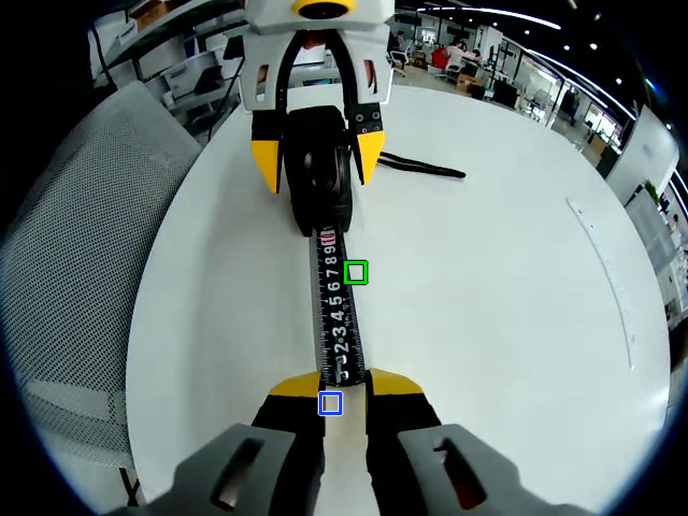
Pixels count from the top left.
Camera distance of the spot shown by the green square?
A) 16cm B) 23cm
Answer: A
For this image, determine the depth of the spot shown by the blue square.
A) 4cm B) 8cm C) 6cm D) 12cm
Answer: D
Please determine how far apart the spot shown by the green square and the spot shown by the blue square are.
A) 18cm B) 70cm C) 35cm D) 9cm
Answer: D
